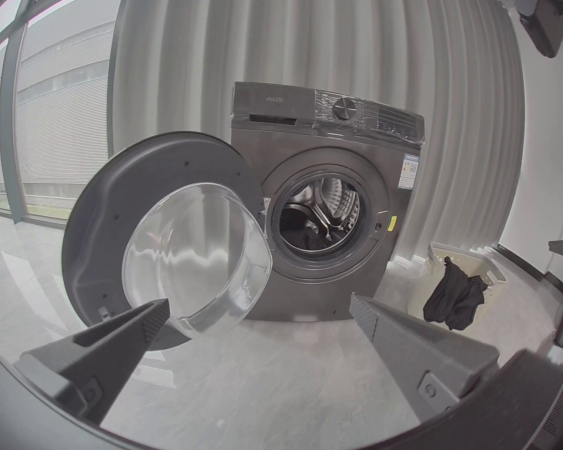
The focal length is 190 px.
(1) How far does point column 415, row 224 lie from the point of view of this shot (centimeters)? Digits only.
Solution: 120.4
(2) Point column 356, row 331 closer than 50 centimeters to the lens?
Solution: No
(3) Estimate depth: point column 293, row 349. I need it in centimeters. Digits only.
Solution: 66.7
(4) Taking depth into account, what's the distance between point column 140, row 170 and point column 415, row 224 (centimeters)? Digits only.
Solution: 149.4
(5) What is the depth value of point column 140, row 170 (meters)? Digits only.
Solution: 0.201
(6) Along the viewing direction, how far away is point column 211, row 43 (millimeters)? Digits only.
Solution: 583
